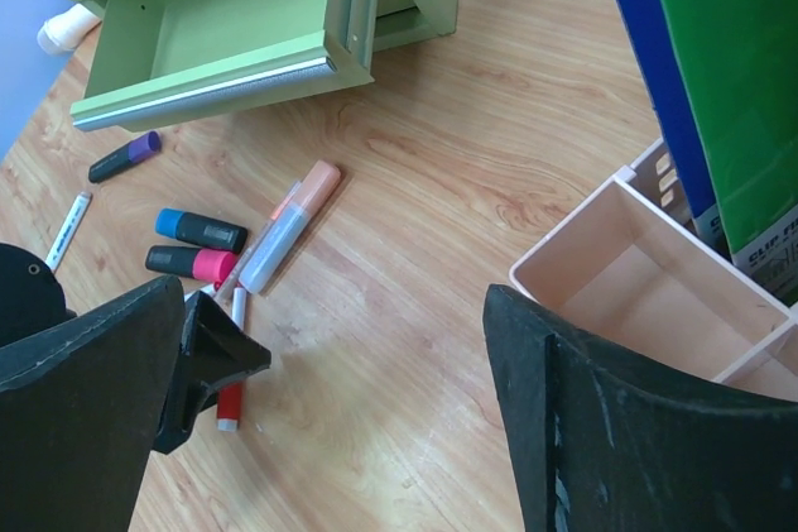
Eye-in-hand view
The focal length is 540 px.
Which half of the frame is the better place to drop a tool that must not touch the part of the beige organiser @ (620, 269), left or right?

left

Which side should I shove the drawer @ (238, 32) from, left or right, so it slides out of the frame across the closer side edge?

right

